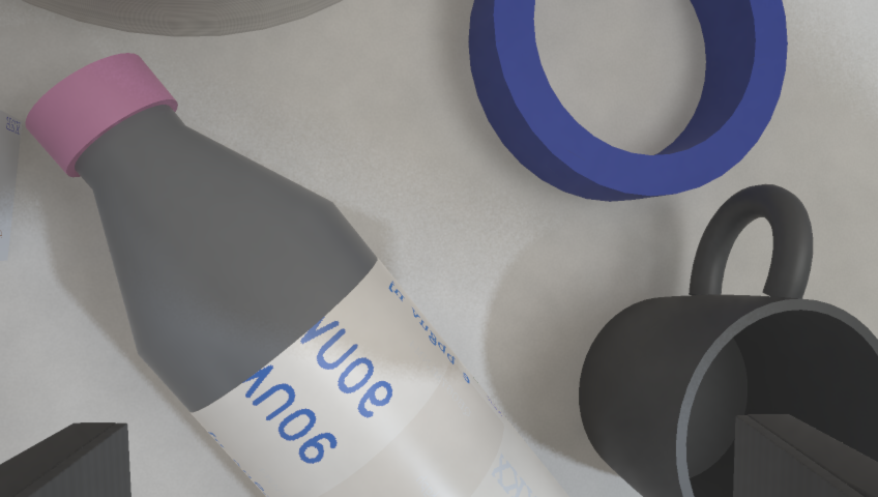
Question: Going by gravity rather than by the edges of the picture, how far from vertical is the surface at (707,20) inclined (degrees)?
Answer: 0 degrees

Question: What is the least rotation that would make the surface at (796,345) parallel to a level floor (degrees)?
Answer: 87 degrees

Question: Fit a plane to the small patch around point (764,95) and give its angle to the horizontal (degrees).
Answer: 0 degrees

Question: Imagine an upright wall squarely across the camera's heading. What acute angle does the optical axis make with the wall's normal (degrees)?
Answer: 75 degrees

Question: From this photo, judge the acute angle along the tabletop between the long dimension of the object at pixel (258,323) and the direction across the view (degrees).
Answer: 51 degrees

